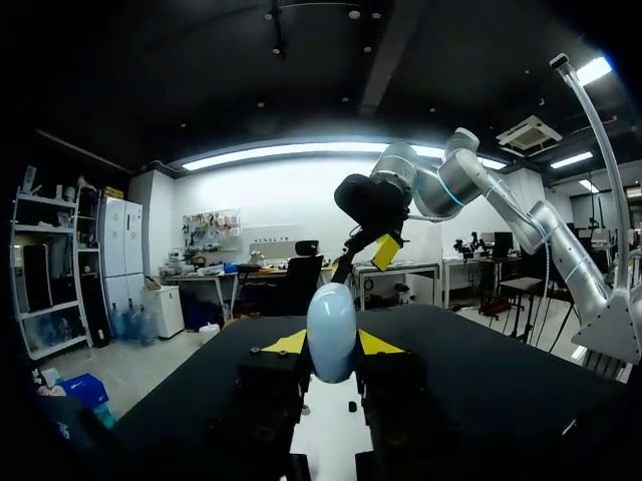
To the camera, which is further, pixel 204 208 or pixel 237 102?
pixel 204 208

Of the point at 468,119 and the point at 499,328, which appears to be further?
the point at 468,119

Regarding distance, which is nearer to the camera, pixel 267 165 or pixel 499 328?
pixel 499 328

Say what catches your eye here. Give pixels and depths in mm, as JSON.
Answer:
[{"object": "case", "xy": [332, 333], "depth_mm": 94}]

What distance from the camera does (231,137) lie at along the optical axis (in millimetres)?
2700

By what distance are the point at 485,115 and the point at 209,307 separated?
5.331 m

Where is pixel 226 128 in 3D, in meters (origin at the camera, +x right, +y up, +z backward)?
(-1.741, 1.968, -2.617)

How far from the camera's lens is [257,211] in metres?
3.057

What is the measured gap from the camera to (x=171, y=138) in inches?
94.59

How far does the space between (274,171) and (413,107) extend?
2.480 m

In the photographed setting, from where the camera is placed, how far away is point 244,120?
8.521 feet

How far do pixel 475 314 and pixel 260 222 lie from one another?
3.432 m

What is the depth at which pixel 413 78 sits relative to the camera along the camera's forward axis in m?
2.044

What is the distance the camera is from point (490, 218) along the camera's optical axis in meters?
3.276

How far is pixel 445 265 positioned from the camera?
8.897 feet

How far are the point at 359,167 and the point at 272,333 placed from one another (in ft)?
10.406

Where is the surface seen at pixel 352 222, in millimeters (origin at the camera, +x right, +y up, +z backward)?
(251, 438, -3129)

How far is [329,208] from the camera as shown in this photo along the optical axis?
10.259ft
